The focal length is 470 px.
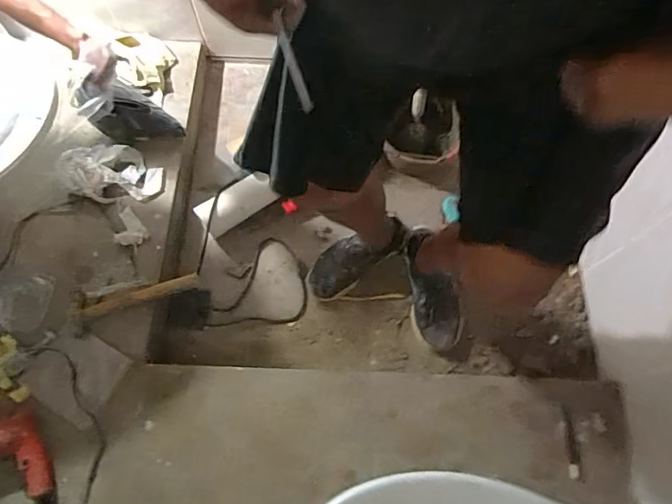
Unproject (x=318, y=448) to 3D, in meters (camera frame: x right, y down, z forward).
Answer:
(-0.038, 0.413, 0.989)

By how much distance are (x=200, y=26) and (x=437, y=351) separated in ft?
3.743

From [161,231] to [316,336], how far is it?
468 millimetres

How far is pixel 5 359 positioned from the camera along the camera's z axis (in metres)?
1.023

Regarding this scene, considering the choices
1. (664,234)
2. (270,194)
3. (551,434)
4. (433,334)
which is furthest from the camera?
(270,194)

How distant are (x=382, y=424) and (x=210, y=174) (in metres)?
0.831

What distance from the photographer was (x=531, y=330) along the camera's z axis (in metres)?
1.106

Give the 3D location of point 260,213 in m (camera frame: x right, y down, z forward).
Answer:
(-0.201, -0.100, 1.226)

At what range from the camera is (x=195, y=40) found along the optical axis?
54.58 inches

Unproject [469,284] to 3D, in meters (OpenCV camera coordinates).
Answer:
(0.316, 0.079, 1.146)

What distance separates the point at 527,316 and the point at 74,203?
44.43 inches

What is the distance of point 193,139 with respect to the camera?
4.315ft

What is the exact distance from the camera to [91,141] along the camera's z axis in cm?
121.2

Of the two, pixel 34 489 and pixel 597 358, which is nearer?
pixel 34 489

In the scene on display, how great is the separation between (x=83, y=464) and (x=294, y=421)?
43.9cm

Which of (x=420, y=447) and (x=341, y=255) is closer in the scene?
(x=420, y=447)

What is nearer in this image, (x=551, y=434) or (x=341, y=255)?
(x=551, y=434)

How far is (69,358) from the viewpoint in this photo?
101.5 cm

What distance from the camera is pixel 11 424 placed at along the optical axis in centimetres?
95.6

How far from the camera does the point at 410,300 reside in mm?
1148

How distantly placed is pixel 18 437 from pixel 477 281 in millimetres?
1064

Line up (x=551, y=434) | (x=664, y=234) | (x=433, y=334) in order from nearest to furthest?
1. (x=664, y=234)
2. (x=551, y=434)
3. (x=433, y=334)

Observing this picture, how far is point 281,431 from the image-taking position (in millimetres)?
1004
